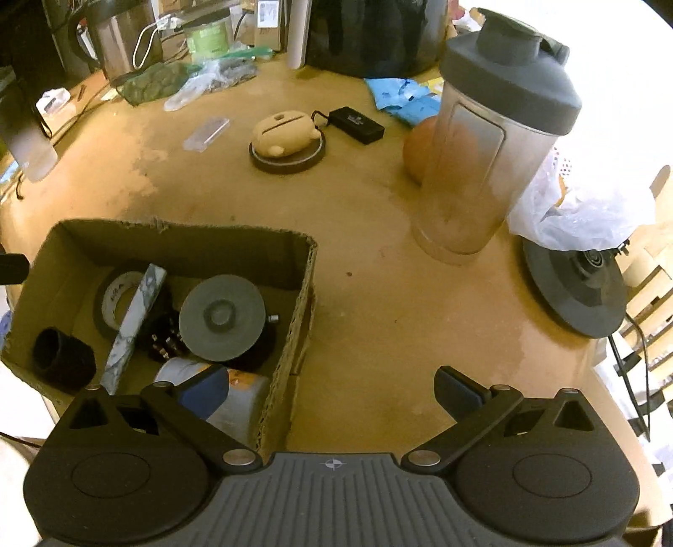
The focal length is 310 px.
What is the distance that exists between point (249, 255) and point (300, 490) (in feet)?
0.593

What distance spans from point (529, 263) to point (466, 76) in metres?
0.187

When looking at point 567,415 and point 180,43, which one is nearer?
point 567,415

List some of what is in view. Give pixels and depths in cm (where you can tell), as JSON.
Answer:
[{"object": "white round container", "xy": [236, 400]}, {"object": "table", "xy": [379, 295], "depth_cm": 25.2}, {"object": "short black cylinder", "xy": [63, 358]}, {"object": "flat marbled white-grey bar", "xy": [135, 322], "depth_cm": 20.2}, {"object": "grey disc-shaped lid", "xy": [222, 318], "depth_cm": 19.0}, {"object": "small black case", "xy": [356, 125], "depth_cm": 33.9}]

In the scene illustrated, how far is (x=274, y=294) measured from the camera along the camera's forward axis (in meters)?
0.241

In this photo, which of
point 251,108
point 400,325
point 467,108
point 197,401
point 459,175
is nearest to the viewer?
point 197,401

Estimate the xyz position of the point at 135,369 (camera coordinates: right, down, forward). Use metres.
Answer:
(-0.158, 0.062, 0.210)

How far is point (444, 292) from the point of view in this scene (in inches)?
10.01

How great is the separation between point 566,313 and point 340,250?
217mm

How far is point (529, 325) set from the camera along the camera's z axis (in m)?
0.241

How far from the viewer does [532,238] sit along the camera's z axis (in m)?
0.220

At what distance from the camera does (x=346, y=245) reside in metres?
0.274

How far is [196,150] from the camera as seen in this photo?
13.35 inches

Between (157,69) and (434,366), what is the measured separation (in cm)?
63.9

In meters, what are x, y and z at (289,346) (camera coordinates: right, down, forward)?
(-0.021, 0.027, 0.150)

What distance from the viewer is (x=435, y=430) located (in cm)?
20.2

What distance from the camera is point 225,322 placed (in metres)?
0.188

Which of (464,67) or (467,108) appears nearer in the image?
(464,67)
